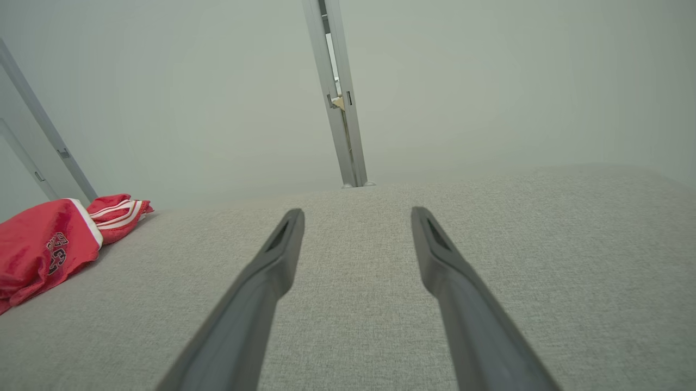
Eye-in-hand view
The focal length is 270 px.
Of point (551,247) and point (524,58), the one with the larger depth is point (524,58).
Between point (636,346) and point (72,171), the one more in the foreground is point (636,346).
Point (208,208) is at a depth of 528 mm.
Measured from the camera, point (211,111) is 767 mm away.
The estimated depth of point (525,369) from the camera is 54 mm.
